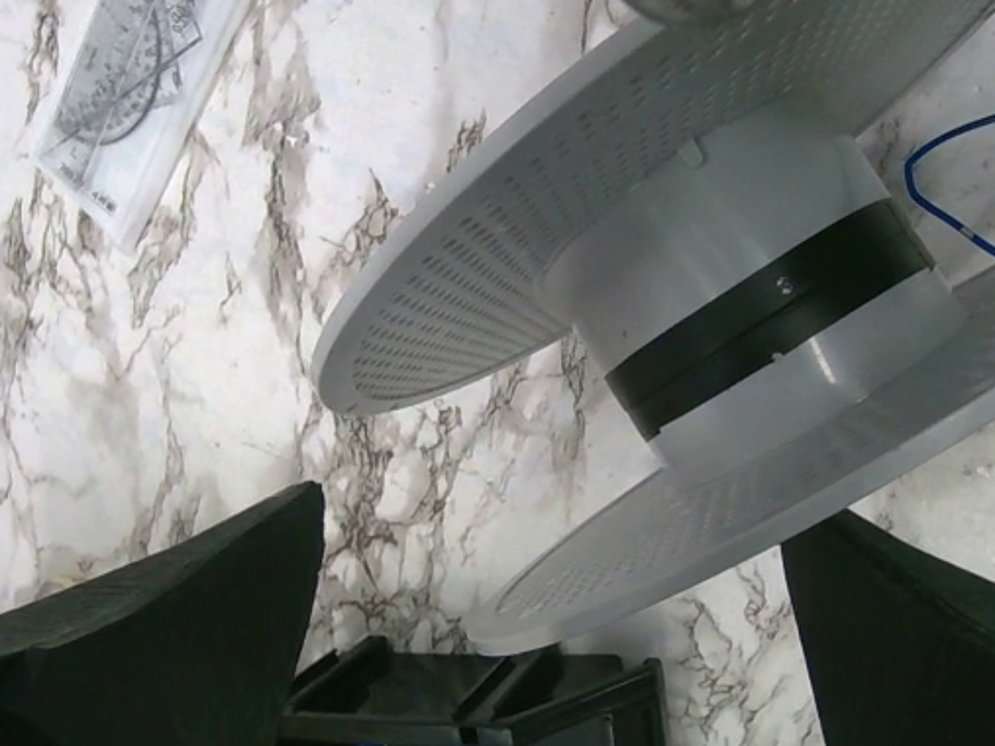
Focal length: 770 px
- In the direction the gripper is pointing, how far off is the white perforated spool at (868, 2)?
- 0.058 meters
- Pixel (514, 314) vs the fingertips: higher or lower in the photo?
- Higher
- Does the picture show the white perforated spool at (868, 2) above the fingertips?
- Yes
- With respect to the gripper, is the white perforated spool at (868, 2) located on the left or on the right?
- Right
